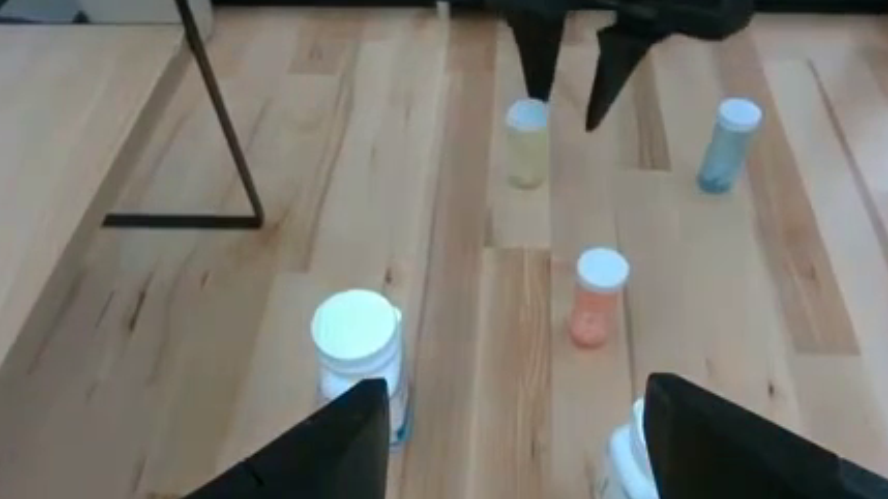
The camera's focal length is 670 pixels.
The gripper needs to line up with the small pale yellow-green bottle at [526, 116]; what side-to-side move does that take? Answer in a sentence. With respect to the gripper tips, the lateral displacement of the small pale yellow-green bottle at [526, 116] is 3.5 centimetres right.
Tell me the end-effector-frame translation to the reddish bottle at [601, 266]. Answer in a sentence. The fingertips will meet the reddish bottle at [601, 266] after a gripper-frame move of 6.6 centimetres right, 5.1 centimetres down and 23.6 centimetres forward.
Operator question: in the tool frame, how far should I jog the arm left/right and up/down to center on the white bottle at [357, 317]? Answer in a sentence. To center the white bottle at [357, 317] on the tool axis, the gripper moves 5.4 centimetres left and 6.0 centimetres down.
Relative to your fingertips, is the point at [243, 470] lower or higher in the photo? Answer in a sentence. In the photo, the point at [243, 470] appears lower than the fingertips.
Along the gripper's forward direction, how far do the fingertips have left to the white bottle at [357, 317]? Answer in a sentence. The approach-axis offset between the TCP and the white bottle at [357, 317] is 18.5 centimetres.
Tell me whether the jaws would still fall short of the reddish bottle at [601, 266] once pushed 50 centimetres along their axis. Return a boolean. False
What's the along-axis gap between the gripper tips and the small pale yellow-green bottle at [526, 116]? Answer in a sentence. Along the tool axis, the small pale yellow-green bottle at [526, 116] sits beyond the tool tip by 34.0 centimetres.
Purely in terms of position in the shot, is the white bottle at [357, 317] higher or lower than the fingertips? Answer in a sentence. The white bottle at [357, 317] is higher in the shot.
